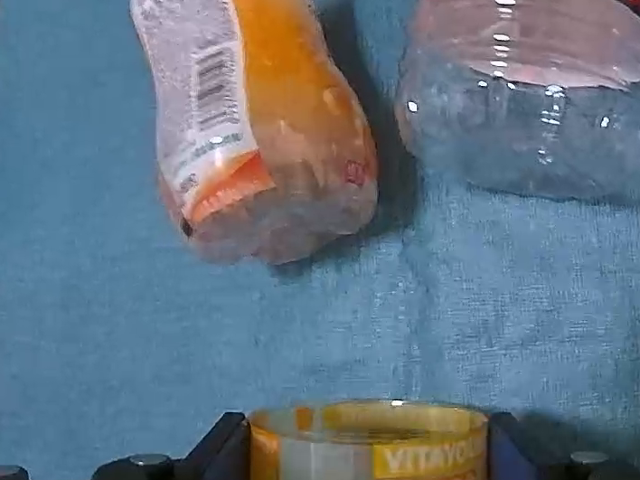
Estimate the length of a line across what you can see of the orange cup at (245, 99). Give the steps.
Real size ≈ 5.0 cm
Opposite edges: (156, 134), (336, 65)
Size in the image = sqrt((336 - 156)^2 + (134 - 65)^2) = 193 px
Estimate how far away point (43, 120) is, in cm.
27.1
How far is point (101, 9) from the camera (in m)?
0.265
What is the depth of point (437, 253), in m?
0.191
